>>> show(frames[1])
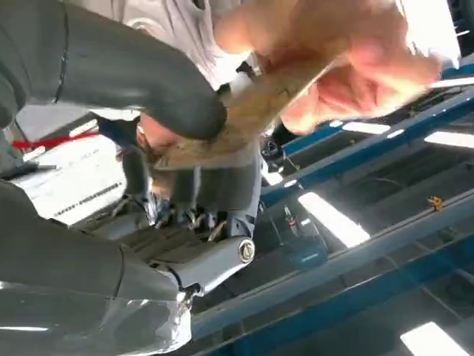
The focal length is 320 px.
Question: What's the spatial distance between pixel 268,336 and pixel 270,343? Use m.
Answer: It's about 0.05 metres.

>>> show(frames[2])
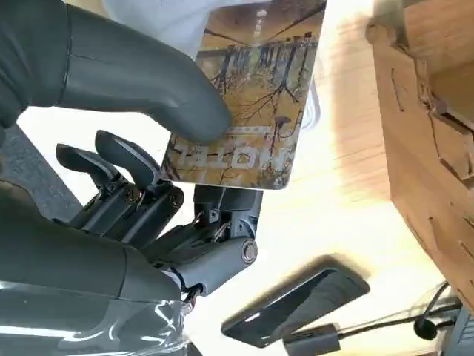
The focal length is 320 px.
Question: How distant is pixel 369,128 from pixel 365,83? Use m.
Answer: About 0.04 metres, straight-line.

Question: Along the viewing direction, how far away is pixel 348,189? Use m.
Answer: Close to 0.30 metres.

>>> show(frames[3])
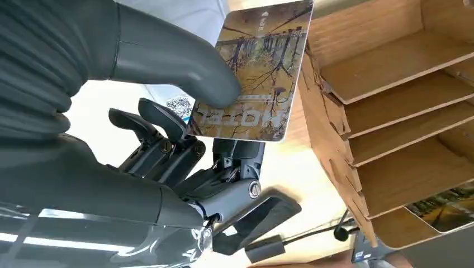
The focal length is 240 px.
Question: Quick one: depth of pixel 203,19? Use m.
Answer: Its depth is about 0.21 metres.

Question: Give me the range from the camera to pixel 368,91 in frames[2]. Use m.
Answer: Approximately 0.24 metres.

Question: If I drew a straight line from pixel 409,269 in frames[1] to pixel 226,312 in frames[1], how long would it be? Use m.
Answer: Best guess: 1.37 metres.

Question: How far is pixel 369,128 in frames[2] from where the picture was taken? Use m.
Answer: Its depth is about 0.26 metres.

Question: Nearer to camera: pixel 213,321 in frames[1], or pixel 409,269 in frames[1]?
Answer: Going with pixel 409,269 in frames[1].

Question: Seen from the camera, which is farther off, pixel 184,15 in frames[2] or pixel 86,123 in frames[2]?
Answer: Pixel 86,123 in frames[2] is the farther one.

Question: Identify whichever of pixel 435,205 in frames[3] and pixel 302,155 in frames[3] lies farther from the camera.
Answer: My answer is pixel 302,155 in frames[3].

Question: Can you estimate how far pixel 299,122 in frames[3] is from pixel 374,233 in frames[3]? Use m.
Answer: Around 0.15 metres.

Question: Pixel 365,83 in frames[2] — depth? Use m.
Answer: Its depth is about 0.24 metres.

